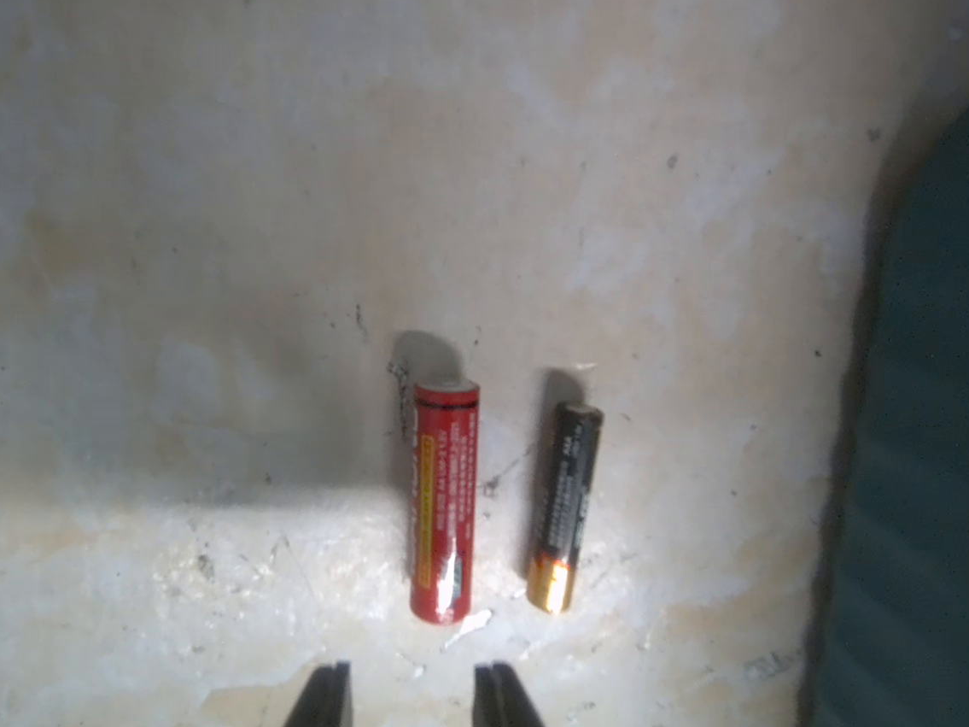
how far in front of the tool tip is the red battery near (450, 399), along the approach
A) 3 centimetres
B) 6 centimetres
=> A
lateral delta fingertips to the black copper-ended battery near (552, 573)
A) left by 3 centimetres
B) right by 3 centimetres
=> B
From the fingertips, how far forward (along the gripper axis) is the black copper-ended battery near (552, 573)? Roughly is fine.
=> 3 centimetres
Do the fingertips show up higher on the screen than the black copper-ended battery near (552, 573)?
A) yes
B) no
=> B
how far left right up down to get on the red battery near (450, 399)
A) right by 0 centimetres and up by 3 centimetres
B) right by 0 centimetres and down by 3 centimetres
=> A
